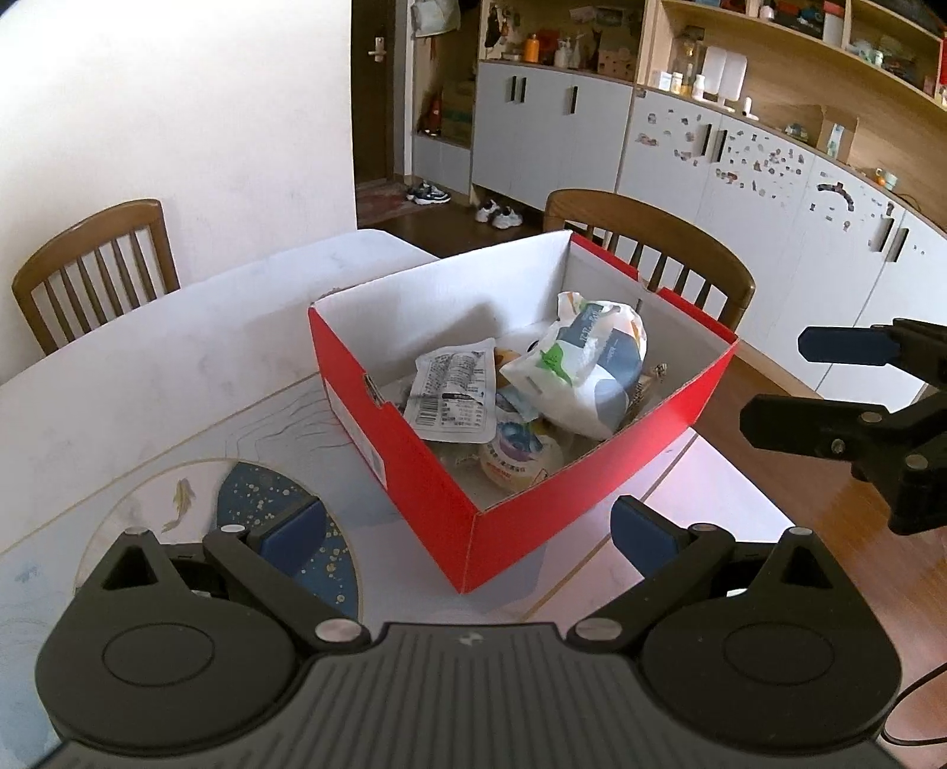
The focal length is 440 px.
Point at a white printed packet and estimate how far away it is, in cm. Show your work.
Location: (451, 401)
Edge pixels: (410, 391), (495, 390)
Size in the image = √((495 − 410)² + (391 − 390)²) = 85 px
True size ≈ 6.3 cm
Depth = focal length × true size ÷ size in the image = 440 × 6.3 ÷ 85 = 32.6 cm
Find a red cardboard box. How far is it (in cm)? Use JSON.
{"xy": [370, 329], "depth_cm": 35.3}
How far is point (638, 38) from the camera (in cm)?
152.6
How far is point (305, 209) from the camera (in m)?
1.207
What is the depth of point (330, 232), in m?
1.313
